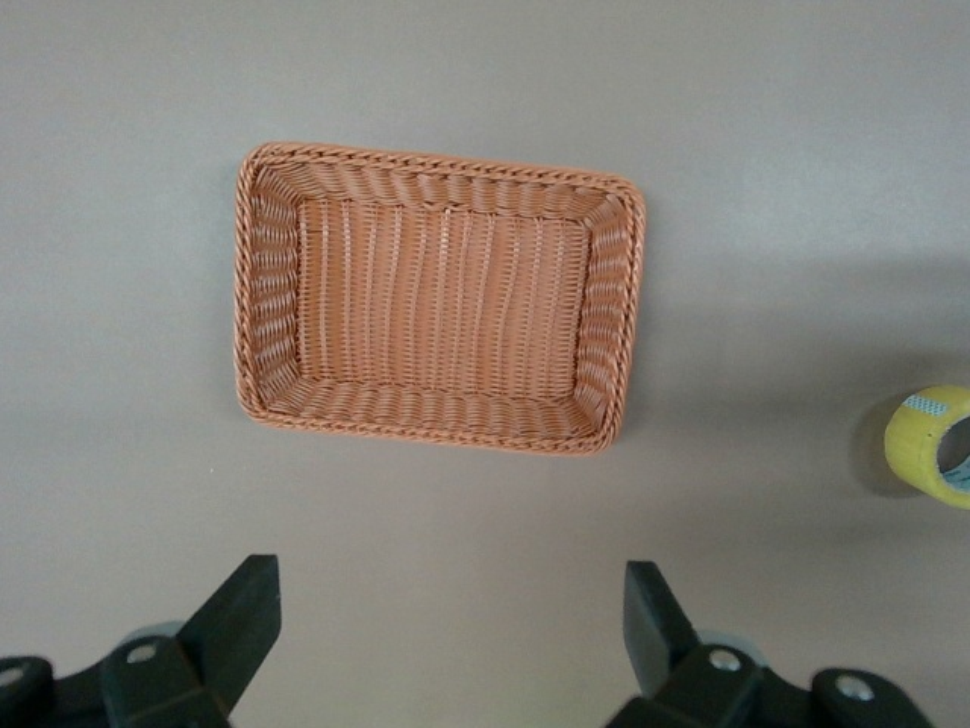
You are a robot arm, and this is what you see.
Question: Hooking the tape and towing it rightward across the picture would take it which way, toward the centre or away from the centre?
Answer: away from the centre

Question: Would turning the camera right swing it toward or away from the tape?
Answer: toward

